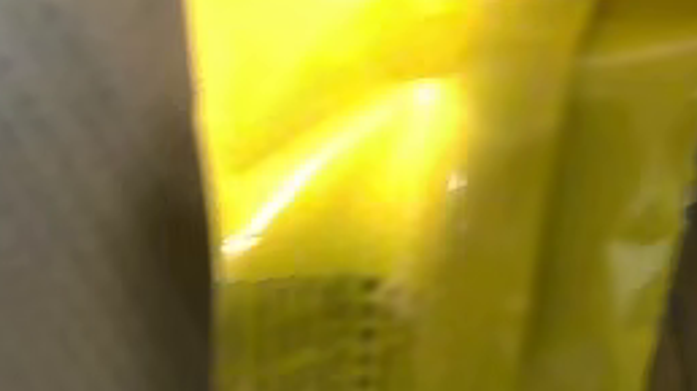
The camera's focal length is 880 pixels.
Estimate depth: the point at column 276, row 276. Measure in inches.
It's roughly 3.4in from the lens.
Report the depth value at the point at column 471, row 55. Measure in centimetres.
8.0cm from the camera.
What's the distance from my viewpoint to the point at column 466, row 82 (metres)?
Approximately 0.080m.
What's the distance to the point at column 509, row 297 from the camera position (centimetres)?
Depth: 8.4cm.
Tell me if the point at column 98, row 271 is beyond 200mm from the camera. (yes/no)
no
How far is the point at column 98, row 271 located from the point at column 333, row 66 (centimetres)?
About 4.6cm, straight-line.
